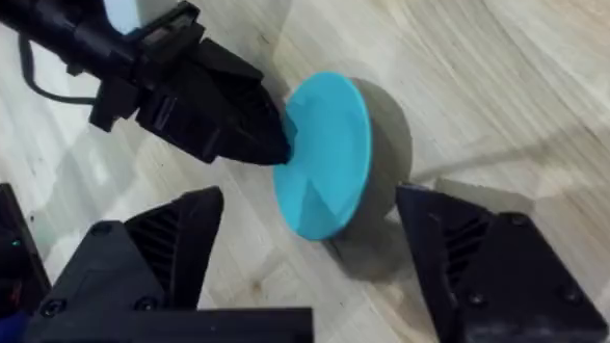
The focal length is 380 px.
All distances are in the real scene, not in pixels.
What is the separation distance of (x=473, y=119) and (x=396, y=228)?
8.7cm

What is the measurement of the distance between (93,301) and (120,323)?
17 millimetres

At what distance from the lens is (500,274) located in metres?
0.117

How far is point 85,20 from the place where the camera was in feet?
0.738

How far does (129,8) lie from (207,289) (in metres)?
0.247

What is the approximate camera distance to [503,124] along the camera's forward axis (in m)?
0.226

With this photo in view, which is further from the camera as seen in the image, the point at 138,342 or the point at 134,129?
the point at 134,129

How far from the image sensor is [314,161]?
0.886 feet

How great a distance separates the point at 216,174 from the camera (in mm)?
345

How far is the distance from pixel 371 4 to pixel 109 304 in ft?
0.797

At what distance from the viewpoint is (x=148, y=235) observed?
0.474ft

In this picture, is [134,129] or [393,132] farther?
[134,129]

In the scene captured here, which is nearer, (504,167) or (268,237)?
(504,167)

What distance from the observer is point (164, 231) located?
149mm

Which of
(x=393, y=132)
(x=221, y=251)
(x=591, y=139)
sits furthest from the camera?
(x=221, y=251)

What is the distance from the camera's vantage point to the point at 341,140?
247 mm

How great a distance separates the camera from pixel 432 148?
0.812ft

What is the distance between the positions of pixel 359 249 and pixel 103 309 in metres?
0.194

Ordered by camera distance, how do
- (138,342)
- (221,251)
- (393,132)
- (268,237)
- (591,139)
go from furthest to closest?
1. (221,251)
2. (268,237)
3. (393,132)
4. (591,139)
5. (138,342)

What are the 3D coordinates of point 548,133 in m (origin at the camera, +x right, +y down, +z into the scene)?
(0.138, -0.022, 0.215)

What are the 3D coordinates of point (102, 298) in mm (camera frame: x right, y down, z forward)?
(-60, 38, 112)

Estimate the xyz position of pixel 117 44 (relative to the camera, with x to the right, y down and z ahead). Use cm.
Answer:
(-10.4, -7.1, 21.1)

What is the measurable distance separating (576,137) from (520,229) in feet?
0.362
